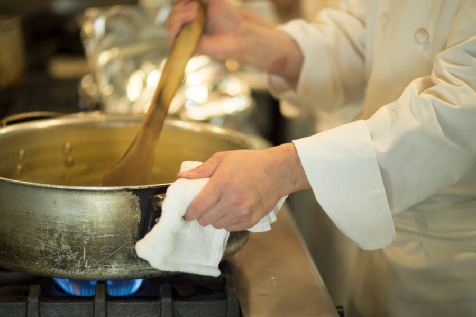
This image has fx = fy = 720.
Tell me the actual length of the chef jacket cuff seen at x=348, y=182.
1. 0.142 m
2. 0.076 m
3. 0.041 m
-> 1
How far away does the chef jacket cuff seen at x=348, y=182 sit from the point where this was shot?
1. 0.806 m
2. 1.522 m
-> 1
